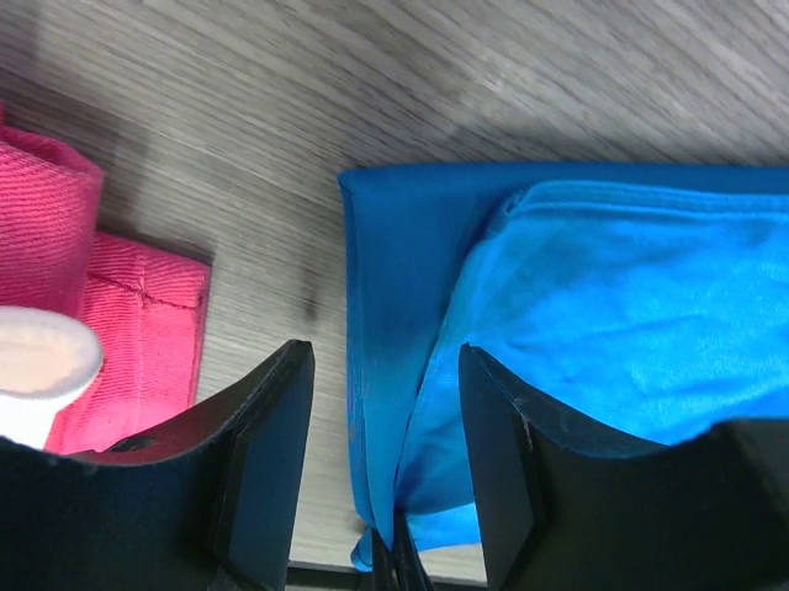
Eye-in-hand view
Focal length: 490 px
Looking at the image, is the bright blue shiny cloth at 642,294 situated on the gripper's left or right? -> right
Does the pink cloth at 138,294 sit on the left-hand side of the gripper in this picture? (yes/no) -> yes
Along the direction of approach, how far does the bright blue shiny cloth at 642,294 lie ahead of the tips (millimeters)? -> 17 millimeters
